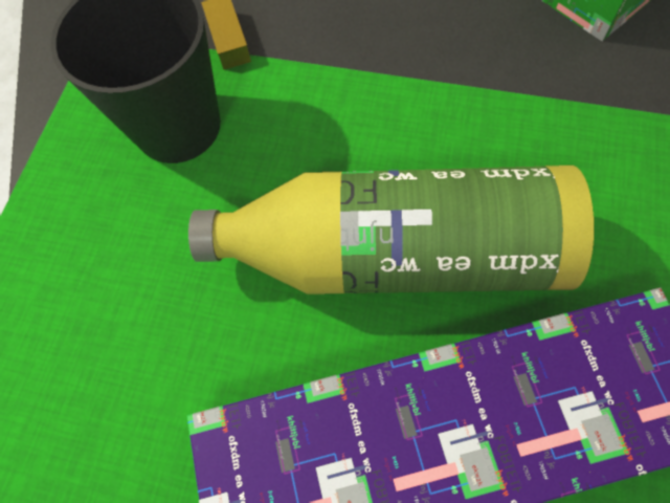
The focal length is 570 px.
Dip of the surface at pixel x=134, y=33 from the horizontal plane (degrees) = 81
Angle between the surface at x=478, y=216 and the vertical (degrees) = 77
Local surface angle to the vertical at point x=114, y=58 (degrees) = 8
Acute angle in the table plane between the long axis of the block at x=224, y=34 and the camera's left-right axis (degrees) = 72
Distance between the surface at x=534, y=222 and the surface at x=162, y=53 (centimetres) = 26.4
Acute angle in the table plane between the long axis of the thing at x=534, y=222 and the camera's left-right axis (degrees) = 0
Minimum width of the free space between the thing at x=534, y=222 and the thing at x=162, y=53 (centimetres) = 5.7
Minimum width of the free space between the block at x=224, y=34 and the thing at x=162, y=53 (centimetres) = 2.4
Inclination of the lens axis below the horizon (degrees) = 67
